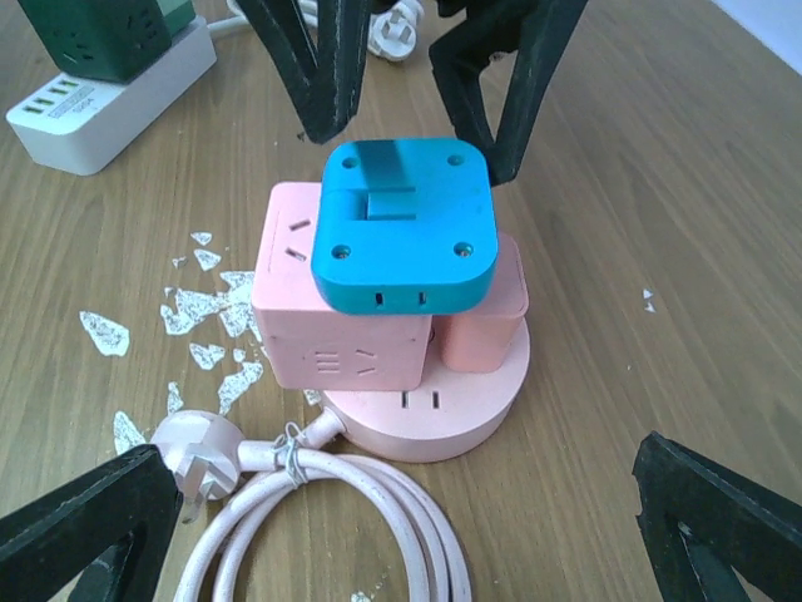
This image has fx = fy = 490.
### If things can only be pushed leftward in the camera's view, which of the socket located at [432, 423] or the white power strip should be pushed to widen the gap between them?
The white power strip

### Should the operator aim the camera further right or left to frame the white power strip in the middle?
Left

